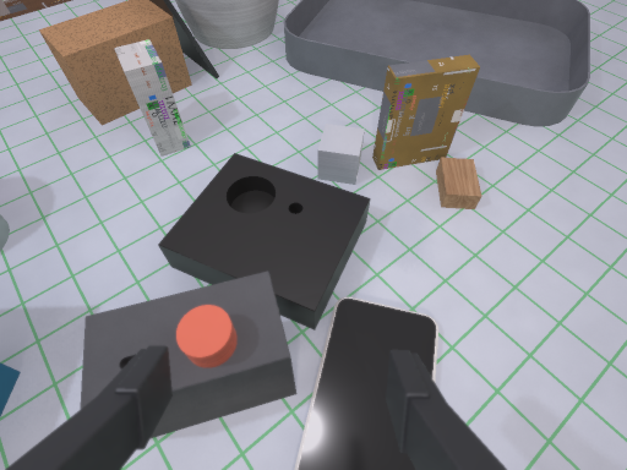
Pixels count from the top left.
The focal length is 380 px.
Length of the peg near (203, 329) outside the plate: 1.5 centimeters
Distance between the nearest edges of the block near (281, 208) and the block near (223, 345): 0.6 centimeters
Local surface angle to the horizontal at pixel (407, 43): 0 deg
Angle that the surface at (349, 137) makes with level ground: 0 deg
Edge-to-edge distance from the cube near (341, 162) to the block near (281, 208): 2.7 centimeters
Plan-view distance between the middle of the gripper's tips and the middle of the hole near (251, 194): 15.5 centimeters
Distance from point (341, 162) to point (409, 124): 6.2 centimeters
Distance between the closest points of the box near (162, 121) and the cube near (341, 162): 12.4 centimeters
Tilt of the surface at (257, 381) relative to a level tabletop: 90 deg
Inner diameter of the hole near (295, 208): 1.1 centimeters
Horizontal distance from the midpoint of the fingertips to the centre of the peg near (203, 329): 4.2 centimeters
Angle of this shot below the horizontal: 55 deg
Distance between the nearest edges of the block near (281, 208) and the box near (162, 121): 6.4 centimeters
